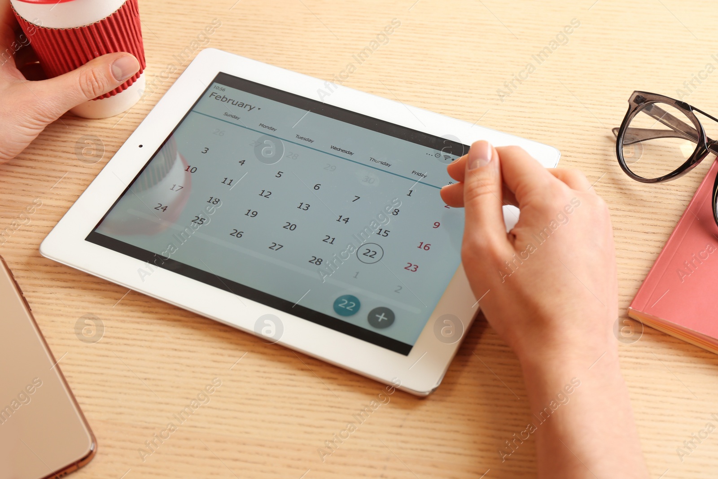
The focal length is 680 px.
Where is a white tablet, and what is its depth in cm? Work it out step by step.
Location: (291, 217)
Endpoints: (105, 167), (489, 271)
Apparent size = sqrt((489 - 105)^2 + (271 - 167)^2) = 398 px
Actual size ≈ 23.2 cm
Distance = focal length * actual size / apparent size = 680 * 23.2 / 398 = 39.6 cm
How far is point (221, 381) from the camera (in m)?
0.368
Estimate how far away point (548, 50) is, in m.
0.471
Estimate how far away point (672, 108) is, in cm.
43.7
